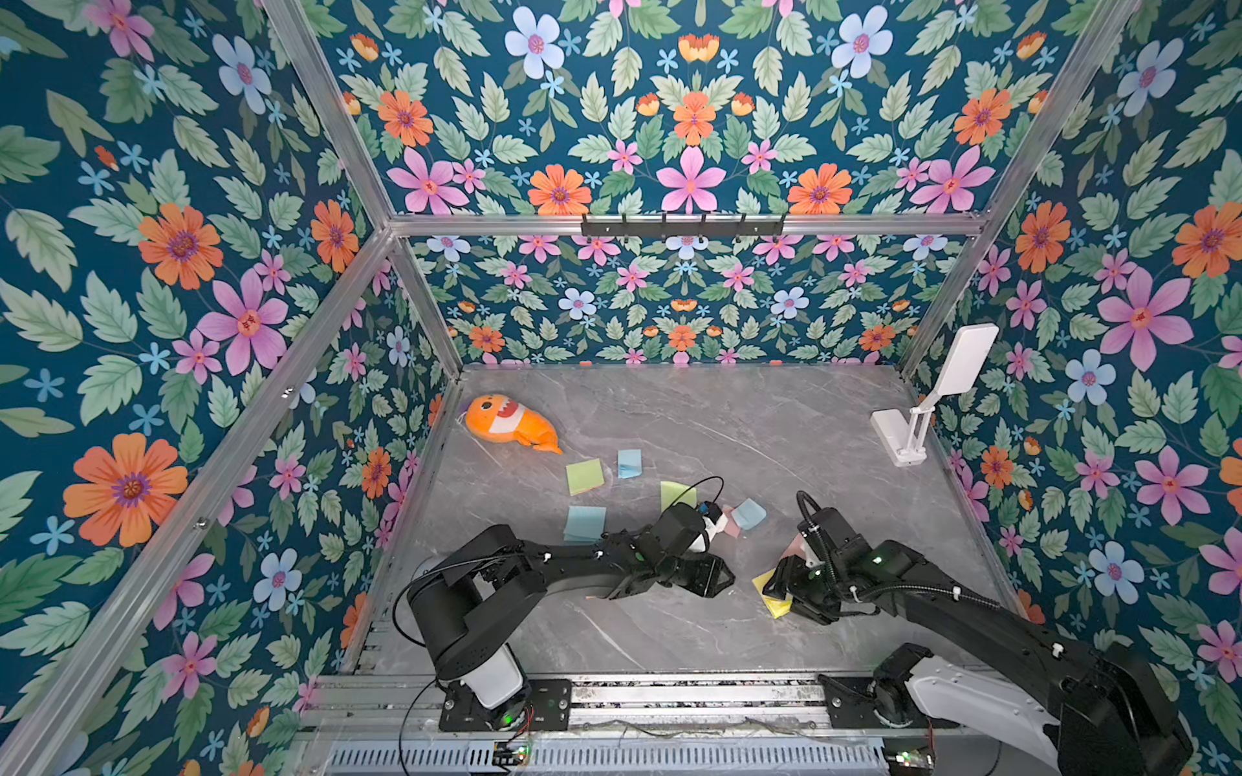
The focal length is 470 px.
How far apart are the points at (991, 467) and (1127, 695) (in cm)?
60.3
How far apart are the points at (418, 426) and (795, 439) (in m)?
0.88
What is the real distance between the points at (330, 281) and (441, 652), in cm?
69.2
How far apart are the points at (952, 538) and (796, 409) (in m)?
0.41
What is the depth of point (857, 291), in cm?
109.5
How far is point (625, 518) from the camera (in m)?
0.97
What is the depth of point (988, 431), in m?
0.98
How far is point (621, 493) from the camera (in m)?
1.00
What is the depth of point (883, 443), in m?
1.07
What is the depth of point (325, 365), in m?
0.81
